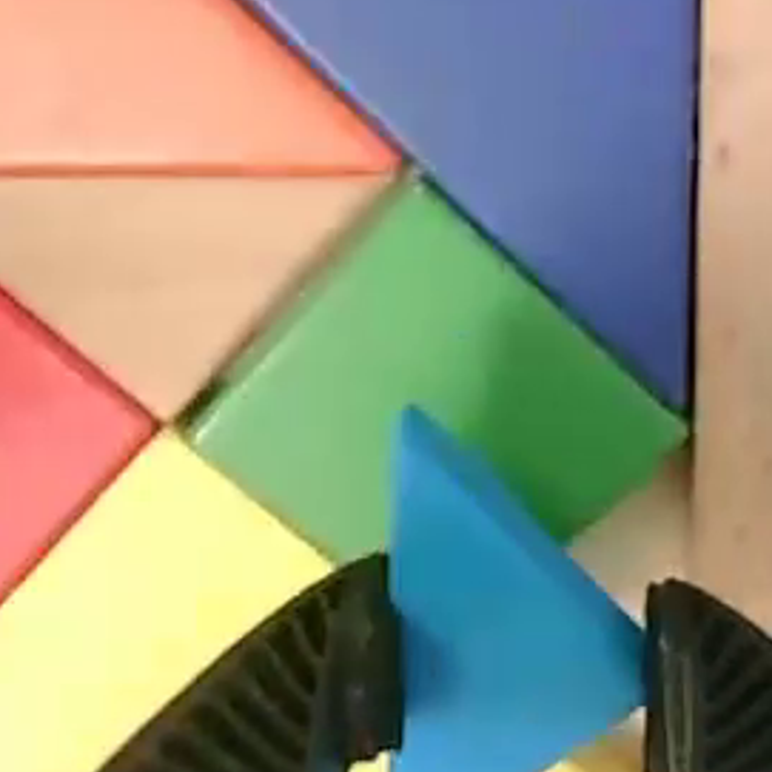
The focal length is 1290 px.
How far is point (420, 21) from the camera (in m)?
0.122
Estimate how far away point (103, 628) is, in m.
0.145
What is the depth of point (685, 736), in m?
0.107
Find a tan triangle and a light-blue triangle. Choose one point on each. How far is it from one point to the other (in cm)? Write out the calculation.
Tan triangle: at (121, 283), depth ≈ 13.0 cm
Light-blue triangle: at (477, 579), depth ≈ 11.8 cm
Difference in the image plane ≈ 4.6 cm
Depth difference = 13.0 − 11.8 = 1.2 cm
Total distance = √(difference in the image plane² + depth difference²) = √(4.6² + 1.2²) = 4.8 cm
